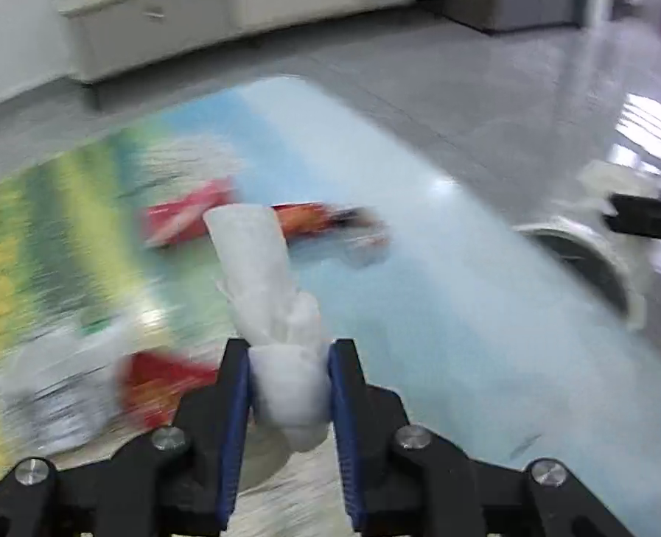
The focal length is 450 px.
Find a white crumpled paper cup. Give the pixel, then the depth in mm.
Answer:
[256,253], 130 mm

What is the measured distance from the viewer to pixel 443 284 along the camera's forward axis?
0.315 metres

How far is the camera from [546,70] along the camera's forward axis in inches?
67.75

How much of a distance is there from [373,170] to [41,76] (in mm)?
1756

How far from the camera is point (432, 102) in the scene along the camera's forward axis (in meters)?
1.443

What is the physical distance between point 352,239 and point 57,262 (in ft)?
0.787

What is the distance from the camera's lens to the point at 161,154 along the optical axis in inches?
16.47

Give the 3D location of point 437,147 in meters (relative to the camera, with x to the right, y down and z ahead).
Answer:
(0.313, -0.344, 1.253)

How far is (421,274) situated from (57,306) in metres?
0.271

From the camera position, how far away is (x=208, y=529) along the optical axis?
68 mm

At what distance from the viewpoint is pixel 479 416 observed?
248 mm

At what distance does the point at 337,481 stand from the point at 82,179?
362 millimetres

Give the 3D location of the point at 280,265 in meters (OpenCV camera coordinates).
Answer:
(-0.015, -0.001, 0.133)

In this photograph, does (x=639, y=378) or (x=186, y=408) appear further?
(x=639, y=378)

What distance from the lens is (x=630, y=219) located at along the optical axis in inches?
7.32

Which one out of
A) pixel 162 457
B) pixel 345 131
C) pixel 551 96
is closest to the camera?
pixel 162 457

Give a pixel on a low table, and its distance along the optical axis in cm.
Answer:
(482, 327), 29.0 cm

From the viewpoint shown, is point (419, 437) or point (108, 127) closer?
point (419, 437)

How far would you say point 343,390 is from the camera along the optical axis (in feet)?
0.330
